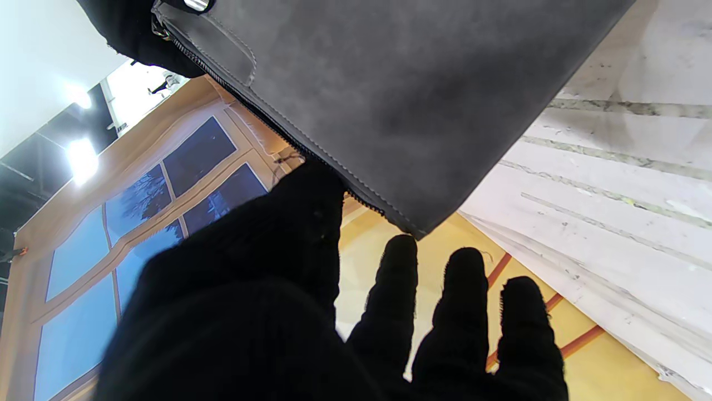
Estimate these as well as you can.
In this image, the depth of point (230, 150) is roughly 901 mm.
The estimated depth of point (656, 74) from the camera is 159 mm.
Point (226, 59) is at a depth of 145 mm.
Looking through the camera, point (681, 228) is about 215 mm away.
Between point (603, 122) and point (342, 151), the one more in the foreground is point (342, 151).
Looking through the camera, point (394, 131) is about 125 mm away.
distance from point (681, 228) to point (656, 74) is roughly 128 mm
